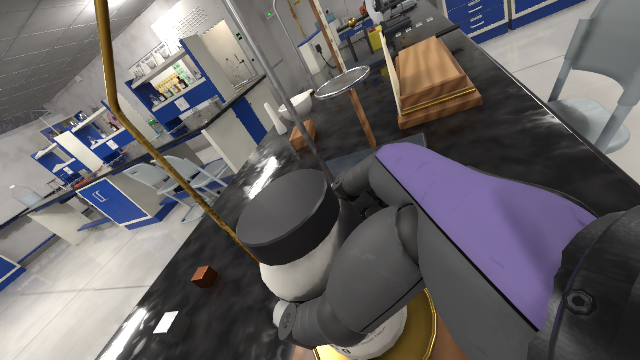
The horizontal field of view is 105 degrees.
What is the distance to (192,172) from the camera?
89.39 inches

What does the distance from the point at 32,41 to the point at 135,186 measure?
2.187 meters

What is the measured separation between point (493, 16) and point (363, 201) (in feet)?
12.387

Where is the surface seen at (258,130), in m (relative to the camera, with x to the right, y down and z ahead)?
(-0.705, -0.567, 2.860)

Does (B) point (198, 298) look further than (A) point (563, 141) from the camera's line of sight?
Yes

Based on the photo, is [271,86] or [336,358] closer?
[336,358]

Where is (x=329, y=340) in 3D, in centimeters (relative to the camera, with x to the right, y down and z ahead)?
(0.4, 6.1, 9.5)

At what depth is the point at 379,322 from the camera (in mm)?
87

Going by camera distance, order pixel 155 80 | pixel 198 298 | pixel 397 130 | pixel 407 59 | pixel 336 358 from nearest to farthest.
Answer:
1. pixel 336 358
2. pixel 198 298
3. pixel 397 130
4. pixel 407 59
5. pixel 155 80

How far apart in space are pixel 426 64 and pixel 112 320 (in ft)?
9.699

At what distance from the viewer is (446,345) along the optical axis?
0.630 ft

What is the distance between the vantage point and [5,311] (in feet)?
11.828

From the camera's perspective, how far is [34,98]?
17.098 feet

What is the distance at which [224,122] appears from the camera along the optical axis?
240.7cm

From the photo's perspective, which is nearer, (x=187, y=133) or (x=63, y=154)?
(x=187, y=133)

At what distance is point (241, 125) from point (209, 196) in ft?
4.170

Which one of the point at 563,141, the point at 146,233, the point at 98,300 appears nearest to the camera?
the point at 563,141

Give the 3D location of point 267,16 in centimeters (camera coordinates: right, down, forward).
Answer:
(-80.3, -250.0, 381.6)

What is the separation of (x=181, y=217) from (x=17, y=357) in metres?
1.862

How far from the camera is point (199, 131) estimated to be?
86.50 inches

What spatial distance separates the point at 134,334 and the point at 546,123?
2.349 ft

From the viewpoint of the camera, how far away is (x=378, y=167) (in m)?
0.115

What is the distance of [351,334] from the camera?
9.1cm
